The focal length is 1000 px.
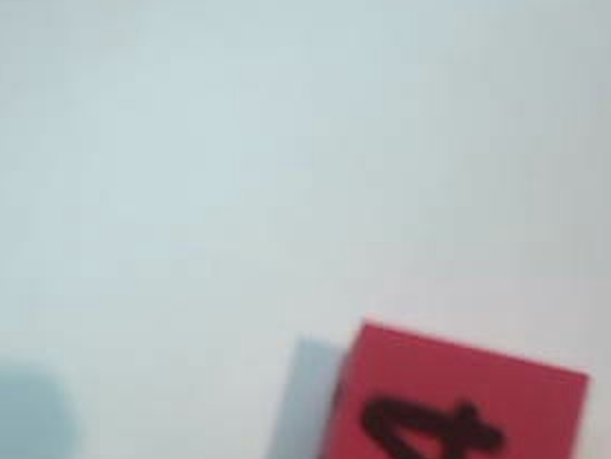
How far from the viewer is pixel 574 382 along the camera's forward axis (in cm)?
21.4

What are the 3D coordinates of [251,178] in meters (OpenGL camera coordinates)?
(-0.015, 0.014, -0.276)

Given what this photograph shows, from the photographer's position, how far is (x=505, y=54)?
0.947 ft

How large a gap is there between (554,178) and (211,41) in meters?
0.102

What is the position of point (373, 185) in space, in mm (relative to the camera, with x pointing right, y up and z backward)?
(18, 12, -277)

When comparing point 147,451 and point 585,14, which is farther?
point 585,14

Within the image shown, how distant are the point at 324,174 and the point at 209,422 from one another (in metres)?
0.074

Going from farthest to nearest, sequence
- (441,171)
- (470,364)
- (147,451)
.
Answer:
(441,171), (147,451), (470,364)

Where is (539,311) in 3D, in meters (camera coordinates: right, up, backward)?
(0.062, -0.022, -0.270)

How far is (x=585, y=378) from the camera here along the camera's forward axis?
0.214 meters

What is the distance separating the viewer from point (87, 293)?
0.265 metres

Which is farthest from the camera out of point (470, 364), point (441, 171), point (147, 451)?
point (441, 171)

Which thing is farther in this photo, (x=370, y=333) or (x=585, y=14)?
(x=585, y=14)

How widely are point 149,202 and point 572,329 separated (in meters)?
0.118

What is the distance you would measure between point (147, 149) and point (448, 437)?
0.119 metres

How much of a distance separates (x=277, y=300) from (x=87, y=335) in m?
0.051

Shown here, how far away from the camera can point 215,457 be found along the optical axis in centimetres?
25.5

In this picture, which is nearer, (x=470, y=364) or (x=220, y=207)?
(x=470, y=364)

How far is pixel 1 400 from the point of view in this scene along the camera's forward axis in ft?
0.840

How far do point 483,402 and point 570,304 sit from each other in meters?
0.069

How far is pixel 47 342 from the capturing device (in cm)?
26.1

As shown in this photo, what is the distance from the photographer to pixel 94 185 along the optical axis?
0.896 feet

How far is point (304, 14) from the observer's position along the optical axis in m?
0.289
